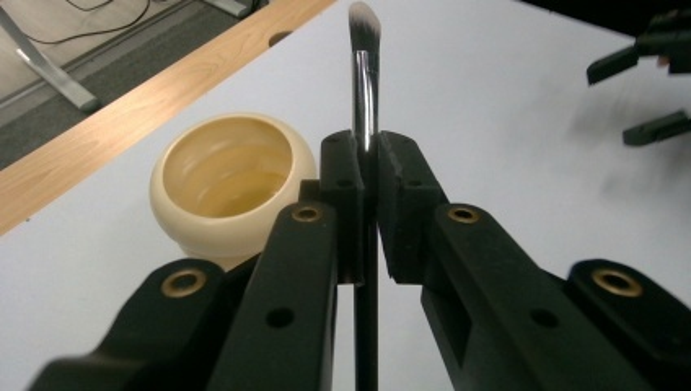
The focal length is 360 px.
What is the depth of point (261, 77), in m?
0.408
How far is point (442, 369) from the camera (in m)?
0.241
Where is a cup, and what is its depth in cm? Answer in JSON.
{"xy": [232, 168], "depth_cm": 27.2}
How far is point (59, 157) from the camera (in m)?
0.369
